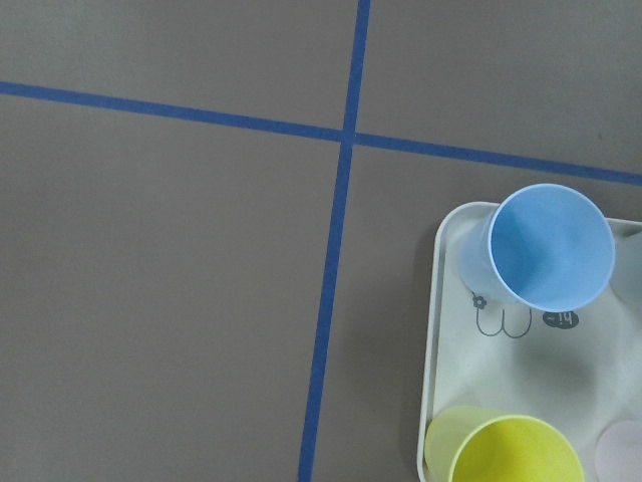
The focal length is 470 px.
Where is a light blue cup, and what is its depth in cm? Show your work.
Location: (543, 253)
Endpoints: (526, 305), (552, 184)
Apparent size = √((552 - 526)² + (305 - 184)²) = 124 px
Actual size ≈ 8.3 cm
Depth = focal length × actual size / apparent size = 470 × 8.3 / 124 = 31.5 cm
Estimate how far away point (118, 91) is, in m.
0.326
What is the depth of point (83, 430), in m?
0.298
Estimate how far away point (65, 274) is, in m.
0.308
